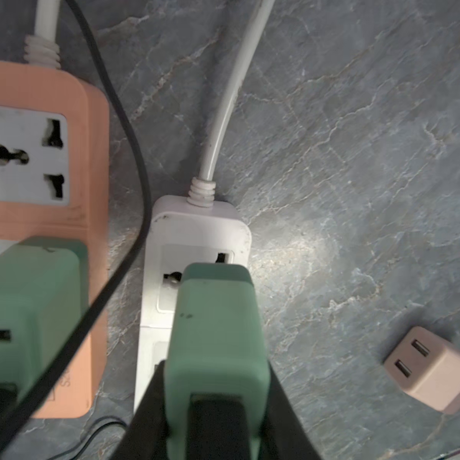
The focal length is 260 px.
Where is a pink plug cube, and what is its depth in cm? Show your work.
Location: (436, 370)
Endpoints: (414, 398), (453, 346)
Size in pixels = sqrt((453 - 414)^2 + (398 - 346)^2) = 65 px
Physical size: about 4.1 cm
Depth = focal length * physical size / size in pixels = 260 * 4.1 / 65 = 16.4 cm
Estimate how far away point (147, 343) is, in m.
0.13
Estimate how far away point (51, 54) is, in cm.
10.6
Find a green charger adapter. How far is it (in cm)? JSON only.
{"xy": [216, 318], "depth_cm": 7.2}
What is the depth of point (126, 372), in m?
0.17
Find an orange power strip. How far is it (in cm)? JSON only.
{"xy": [26, 120], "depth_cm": 9.6}
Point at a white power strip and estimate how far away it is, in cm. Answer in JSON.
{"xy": [193, 235], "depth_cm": 11.7}
